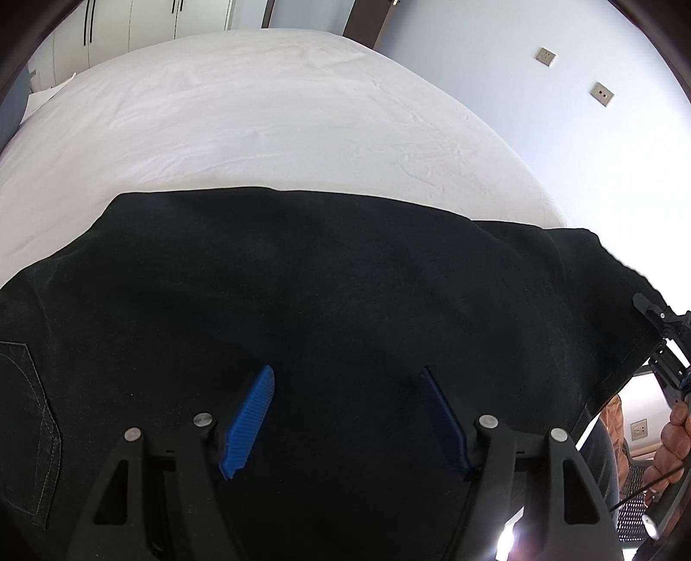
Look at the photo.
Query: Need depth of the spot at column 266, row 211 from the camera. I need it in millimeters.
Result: 143 millimeters.
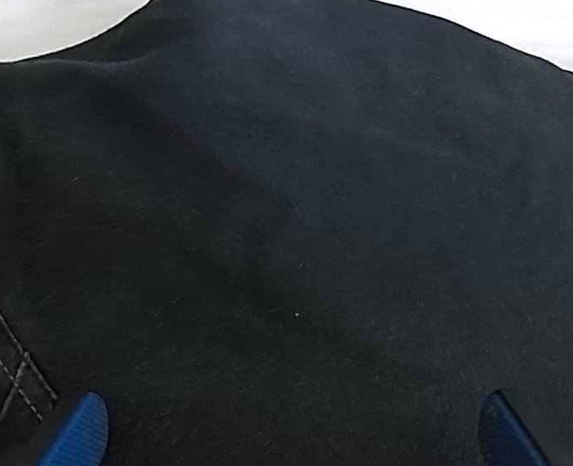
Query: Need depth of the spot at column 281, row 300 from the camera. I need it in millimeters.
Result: 146 millimeters.
